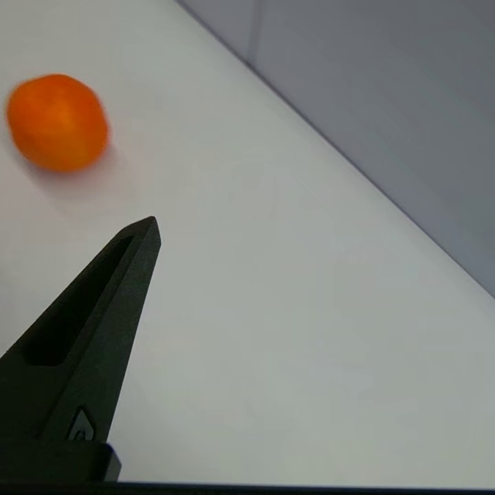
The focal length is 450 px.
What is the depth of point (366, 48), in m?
0.370
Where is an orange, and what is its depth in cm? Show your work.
Pixel: (58, 122)
Endpoints: (40, 76), (74, 172)
Size in the image = √((74 − 40)² + (172 − 76)²) = 102 px
True size ≈ 7.8 cm
Depth = focal length × true size ÷ size in the image = 450 × 7.8 ÷ 102 = 34.4 cm
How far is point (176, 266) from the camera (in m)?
0.379
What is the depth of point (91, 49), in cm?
48.1
